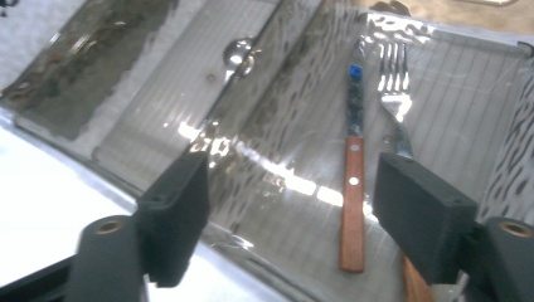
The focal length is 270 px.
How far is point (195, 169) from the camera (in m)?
0.086
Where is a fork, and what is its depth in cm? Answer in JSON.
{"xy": [393, 84], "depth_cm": 24.1}
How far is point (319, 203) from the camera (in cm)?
21.3
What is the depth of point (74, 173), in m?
0.275
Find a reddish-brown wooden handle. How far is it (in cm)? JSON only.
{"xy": [353, 227], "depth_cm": 19.1}
